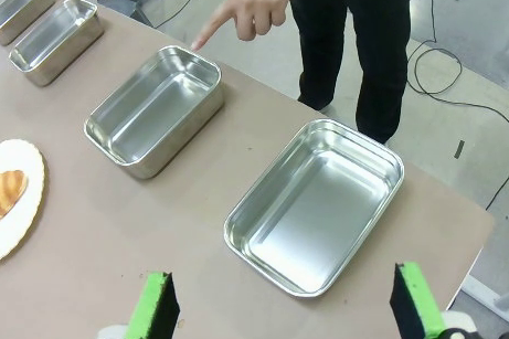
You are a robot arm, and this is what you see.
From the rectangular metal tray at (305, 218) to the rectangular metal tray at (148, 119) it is 27 centimeters.
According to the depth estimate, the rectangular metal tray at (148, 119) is 56 centimeters from the camera.
